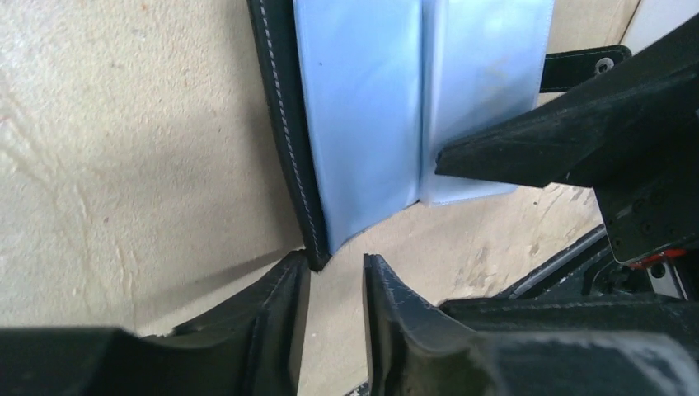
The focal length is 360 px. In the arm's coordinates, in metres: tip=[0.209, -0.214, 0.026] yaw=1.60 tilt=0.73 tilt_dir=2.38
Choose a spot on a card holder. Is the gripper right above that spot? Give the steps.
Card holder: pixel (363, 107)
Going straight down, the gripper lands at: (336, 258)
Offset right in the picture ≈ 0.014 m
Offset up in the picture ≈ 0.061 m
Picture right, in the arm's axes = (cos(yaw), sin(yaw)) = (cos(1.60), sin(1.60)) = (-0.029, 1.000)
Picture up, in the arm's axes = (-sin(yaw), cos(yaw)) = (-1.000, -0.029)
Move = offset right * picture right + offset up * picture up = 0.014 * (-0.029, 1.000) + 0.061 * (-1.000, -0.029) = (-0.061, 0.012) m
Target = tip + move = (0.209, -0.214) + (-0.061, 0.012) = (0.148, -0.202) m
Length of the move = sqrt((-0.061)^2 + 0.012^2) = 0.062 m
Lined up (within 0.02 m)? 0.062 >= 0.02, so no
